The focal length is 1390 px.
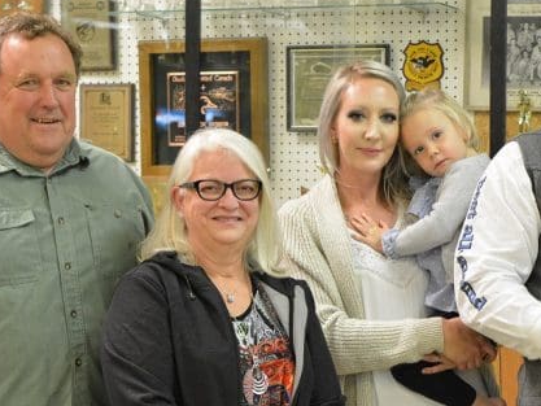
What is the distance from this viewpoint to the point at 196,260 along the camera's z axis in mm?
2721

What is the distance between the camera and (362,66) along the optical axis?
308cm

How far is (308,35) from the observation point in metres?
4.35

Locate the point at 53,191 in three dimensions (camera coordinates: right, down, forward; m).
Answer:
(-0.44, -0.02, 2.82)

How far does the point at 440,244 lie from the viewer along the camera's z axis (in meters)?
2.96

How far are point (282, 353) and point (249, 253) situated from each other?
23 cm

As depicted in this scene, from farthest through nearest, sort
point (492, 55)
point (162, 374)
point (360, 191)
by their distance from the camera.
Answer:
point (492, 55), point (360, 191), point (162, 374)

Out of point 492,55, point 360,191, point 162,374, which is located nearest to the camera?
point 162,374

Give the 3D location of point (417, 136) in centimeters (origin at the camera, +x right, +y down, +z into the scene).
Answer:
(32, -15, 307)

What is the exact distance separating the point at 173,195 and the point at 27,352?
42 centimetres

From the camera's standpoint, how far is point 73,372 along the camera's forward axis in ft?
8.99

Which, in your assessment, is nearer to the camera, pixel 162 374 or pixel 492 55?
pixel 162 374

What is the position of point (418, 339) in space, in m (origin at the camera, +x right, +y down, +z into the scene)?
(0.31, 0.28, 2.87)

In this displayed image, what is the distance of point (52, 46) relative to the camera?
2814 millimetres

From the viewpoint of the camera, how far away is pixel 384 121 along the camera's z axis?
302cm

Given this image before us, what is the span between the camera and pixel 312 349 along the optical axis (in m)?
2.74

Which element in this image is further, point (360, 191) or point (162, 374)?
point (360, 191)

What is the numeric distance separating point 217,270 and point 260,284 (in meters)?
0.09

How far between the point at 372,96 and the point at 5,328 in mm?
926

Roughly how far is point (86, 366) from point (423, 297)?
76 centimetres

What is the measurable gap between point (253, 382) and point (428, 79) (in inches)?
70.1

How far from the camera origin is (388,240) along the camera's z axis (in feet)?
9.79

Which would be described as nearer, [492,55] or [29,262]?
[29,262]
